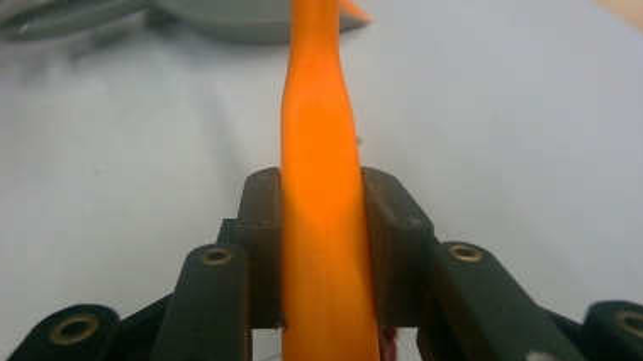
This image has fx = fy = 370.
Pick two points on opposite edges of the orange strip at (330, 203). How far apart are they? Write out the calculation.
True size ~ 2.0 cm
Endpoints: (284, 205), (362, 202)
Apparent size = sqrt((362 - 284)**2 + (205 - 202)**2) = 78 px
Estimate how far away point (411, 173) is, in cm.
22.4
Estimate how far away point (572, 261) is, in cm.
19.5
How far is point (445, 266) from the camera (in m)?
0.070
